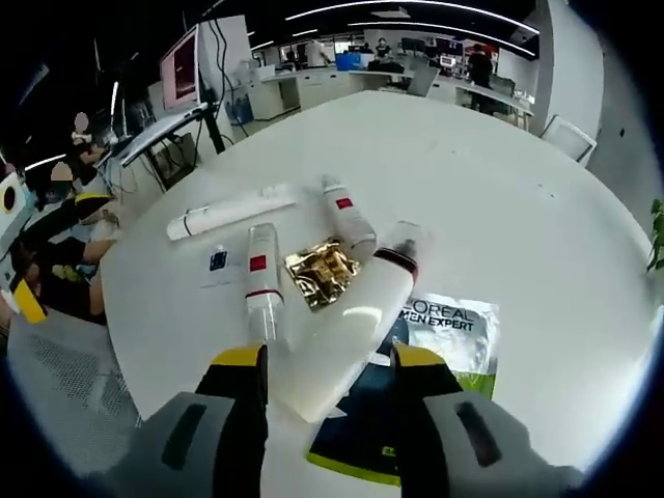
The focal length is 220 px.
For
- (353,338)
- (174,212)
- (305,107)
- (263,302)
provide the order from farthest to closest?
(305,107), (174,212), (263,302), (353,338)

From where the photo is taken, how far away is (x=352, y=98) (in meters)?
0.72

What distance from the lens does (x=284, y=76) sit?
7.765ft

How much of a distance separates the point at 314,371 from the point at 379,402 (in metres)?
0.06

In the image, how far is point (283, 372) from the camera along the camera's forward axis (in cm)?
11.7

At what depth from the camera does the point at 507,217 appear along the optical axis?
0.22 m

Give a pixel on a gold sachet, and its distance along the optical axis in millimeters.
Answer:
(322, 272), 201 millimeters

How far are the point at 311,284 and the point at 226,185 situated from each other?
261 millimetres

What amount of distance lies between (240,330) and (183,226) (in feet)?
0.55

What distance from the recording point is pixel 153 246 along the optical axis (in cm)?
26.2

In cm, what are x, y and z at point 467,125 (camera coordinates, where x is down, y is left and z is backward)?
(-36.3, -40.4, -46.9)

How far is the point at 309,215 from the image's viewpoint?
0.26 metres

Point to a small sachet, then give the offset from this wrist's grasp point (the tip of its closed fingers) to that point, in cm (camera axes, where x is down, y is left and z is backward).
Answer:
(217, 258), offset (-4.4, 13.9, -10.0)

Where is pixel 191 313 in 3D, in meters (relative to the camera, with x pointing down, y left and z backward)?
(0.066, 0.140, -0.184)

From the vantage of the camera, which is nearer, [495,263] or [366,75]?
[495,263]

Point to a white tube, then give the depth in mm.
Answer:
(233, 210), 255 mm

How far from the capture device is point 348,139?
40.4 cm

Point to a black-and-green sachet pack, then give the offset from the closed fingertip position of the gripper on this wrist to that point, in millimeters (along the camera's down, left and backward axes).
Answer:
(452, 331), offset (10, -86, -17)

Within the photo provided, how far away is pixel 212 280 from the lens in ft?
0.68

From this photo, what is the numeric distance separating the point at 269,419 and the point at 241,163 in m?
0.43

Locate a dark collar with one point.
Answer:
[397, 259]

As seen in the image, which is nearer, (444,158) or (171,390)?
(171,390)
